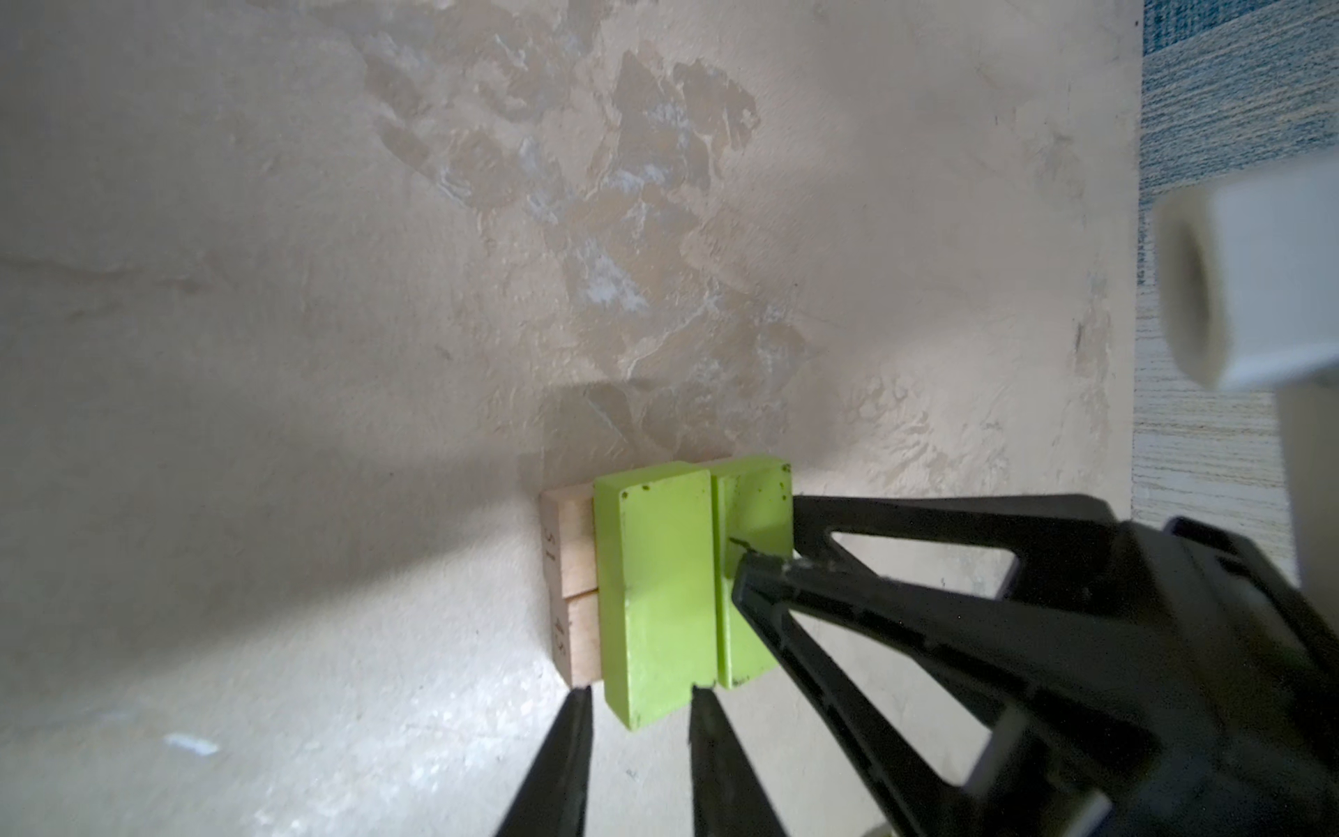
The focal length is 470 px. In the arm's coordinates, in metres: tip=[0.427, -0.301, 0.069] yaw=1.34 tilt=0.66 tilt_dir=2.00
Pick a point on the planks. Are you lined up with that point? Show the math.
Planks: at (572, 552)
Going straight down, the gripper lands at: (565, 597)
Gap right in the picture ≈ 0.002 m
Gap up in the picture ≈ 0.012 m
Picture right, in the arm's axes = (cos(yaw), sin(yaw)) = (cos(1.34), sin(1.34)) = (0.229, 0.973)
Picture up, in the arm's axes = (-sin(yaw), cos(yaw)) = (-0.973, 0.229)
Move = gap right · picture right + gap up · picture up = 0.002 · (0.229, 0.973) + 0.012 · (-0.973, 0.229) = (-0.011, 0.005) m
Target = tip + move = (0.427, -0.301) + (-0.011, 0.005) = (0.416, -0.296) m
Length of the move = √((-0.011)² + 0.005²) = 0.012 m
Lined up (within 0.02 m)? 0.012 < 0.02, so yes
